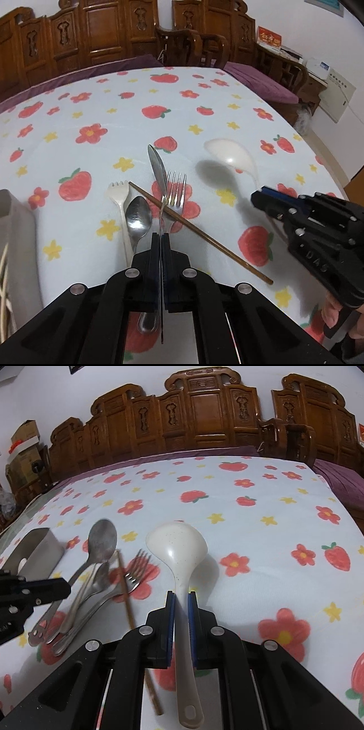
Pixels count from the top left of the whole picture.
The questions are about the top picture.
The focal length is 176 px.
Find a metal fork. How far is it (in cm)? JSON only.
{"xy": [175, 208], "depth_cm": 19.9}
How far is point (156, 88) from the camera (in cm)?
36.3
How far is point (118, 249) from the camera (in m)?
0.173
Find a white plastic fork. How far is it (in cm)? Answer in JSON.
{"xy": [119, 196], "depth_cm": 20.0}
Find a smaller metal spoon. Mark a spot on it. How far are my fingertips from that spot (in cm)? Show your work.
Where the fingertips would meet: pixel (160, 240), depth: about 13.1 cm
Smaller metal spoon: pixel (138, 217), depth: about 17.7 cm
Ahead = object depth - fingertip depth = 17.7 - 13.1 = 4.6 cm
Right of the fingertips: about -2.2 cm
Down from the fingertips: about -1.2 cm
Straight-line distance = sqrt(ahead^2 + right^2 + down^2) = sqrt(4.6^2 + (-2.2)^2 + (-1.2)^2) = 5.2 cm
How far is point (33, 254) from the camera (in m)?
0.153
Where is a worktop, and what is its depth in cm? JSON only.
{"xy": [217, 114], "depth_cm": 31.3}
